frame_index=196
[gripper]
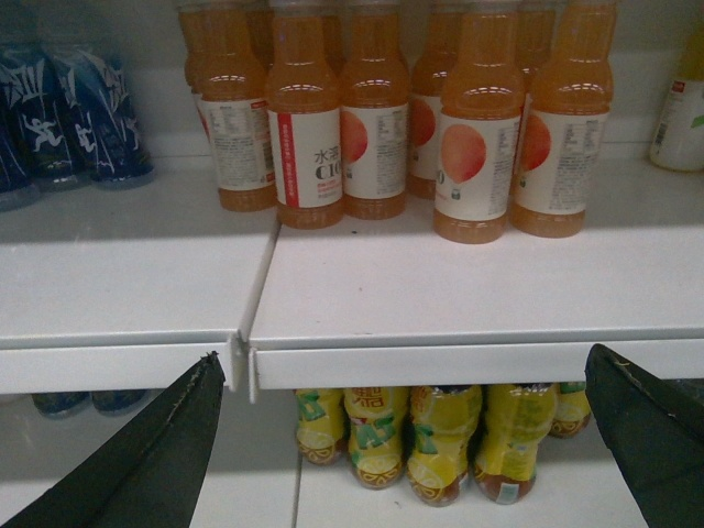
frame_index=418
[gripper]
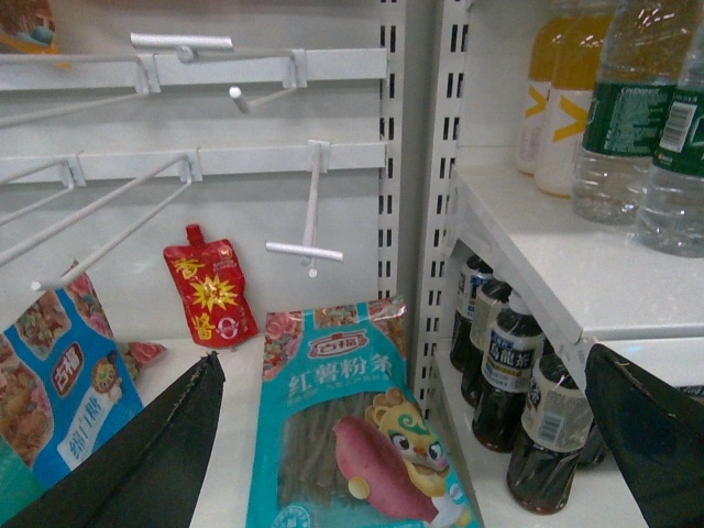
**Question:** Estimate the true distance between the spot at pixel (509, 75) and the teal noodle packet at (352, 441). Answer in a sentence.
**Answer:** The vector from the spot at pixel (509, 75) to the teal noodle packet at (352, 441) has a length of 436 mm.

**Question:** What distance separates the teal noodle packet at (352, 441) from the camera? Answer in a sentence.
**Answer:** The distance from the camera to the teal noodle packet at (352, 441) comes out to 416 mm.

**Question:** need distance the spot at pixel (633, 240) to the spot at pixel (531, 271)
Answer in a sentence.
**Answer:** The spot at pixel (633, 240) and the spot at pixel (531, 271) sit about 105 mm from each other.

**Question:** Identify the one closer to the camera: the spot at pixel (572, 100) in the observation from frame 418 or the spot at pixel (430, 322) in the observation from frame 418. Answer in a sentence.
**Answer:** Of the spot at pixel (572, 100) in the observation from frame 418 and the spot at pixel (430, 322) in the observation from frame 418, the camera is closer to the spot at pixel (572, 100) in the observation from frame 418.

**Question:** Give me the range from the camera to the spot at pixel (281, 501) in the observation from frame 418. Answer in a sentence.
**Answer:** From the lens, the spot at pixel (281, 501) in the observation from frame 418 is about 388 mm away.

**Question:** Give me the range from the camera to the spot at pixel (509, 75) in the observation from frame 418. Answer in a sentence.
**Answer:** The range from the camera to the spot at pixel (509, 75) in the observation from frame 418 is 501 mm.

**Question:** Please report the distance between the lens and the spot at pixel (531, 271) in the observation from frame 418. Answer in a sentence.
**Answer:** Measured from the camera, the spot at pixel (531, 271) in the observation from frame 418 is 323 mm away.

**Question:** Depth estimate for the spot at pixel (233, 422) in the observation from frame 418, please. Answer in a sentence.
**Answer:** Relative to the camera, the spot at pixel (233, 422) in the observation from frame 418 sits at a depth of 499 mm.

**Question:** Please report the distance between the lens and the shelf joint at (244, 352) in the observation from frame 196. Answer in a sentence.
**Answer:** The camera depth at the shelf joint at (244, 352) in the observation from frame 196 is 282 mm.

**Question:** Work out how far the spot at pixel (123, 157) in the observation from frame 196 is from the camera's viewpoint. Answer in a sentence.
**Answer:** The distance from the camera to the spot at pixel (123, 157) in the observation from frame 196 is 482 mm.

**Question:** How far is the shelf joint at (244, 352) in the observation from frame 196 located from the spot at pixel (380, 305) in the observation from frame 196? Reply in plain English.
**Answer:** Straight-line distance, the shelf joint at (244, 352) in the observation from frame 196 to the spot at pixel (380, 305) in the observation from frame 196: 95 mm.

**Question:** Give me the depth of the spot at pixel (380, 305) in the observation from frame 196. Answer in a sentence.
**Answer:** The camera sees the spot at pixel (380, 305) in the observation from frame 196 at a depth of 306 mm.

